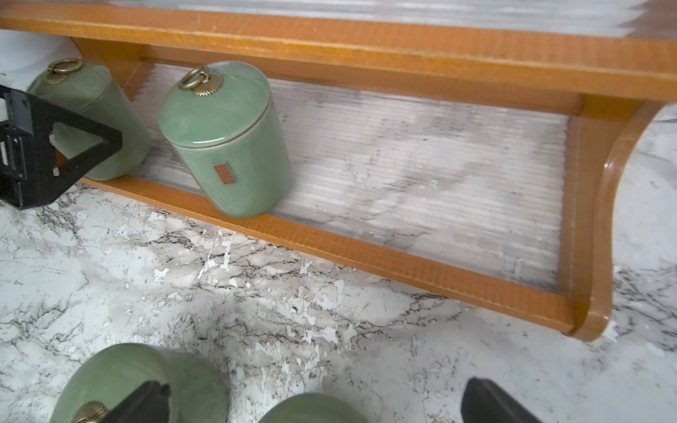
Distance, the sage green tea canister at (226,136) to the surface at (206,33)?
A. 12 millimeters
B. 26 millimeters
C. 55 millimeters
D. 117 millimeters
C.
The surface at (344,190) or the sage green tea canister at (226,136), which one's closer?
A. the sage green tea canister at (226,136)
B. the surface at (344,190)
A.
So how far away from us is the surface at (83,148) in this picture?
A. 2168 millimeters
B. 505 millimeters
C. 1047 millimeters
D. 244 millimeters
D.
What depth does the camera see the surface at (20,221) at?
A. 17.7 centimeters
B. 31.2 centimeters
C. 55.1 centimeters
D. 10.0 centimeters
B.
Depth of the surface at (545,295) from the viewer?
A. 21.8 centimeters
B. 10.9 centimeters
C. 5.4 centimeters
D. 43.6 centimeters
A.
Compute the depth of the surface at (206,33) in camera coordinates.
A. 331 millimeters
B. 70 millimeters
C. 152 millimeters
C.
